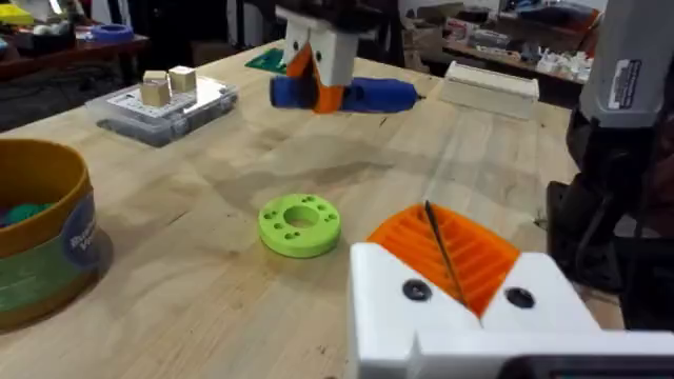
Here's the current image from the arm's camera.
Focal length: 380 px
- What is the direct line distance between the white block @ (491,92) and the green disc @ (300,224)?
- about 65cm
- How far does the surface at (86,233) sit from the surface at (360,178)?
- about 36cm
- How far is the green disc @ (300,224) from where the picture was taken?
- about 47cm
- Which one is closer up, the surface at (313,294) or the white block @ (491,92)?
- the surface at (313,294)
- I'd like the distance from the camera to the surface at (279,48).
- about 107cm
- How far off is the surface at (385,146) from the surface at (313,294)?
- about 35cm
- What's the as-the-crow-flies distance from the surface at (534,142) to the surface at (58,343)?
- about 79cm
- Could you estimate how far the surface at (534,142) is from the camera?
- about 75cm
